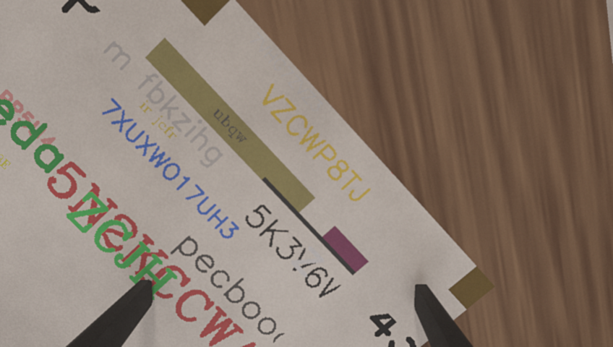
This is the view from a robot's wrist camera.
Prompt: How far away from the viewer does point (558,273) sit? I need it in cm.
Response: 16

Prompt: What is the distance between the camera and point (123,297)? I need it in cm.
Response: 14

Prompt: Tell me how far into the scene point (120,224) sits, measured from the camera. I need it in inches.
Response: 6

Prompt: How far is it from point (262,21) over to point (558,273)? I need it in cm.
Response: 13

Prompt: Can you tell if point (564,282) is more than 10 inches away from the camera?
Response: no

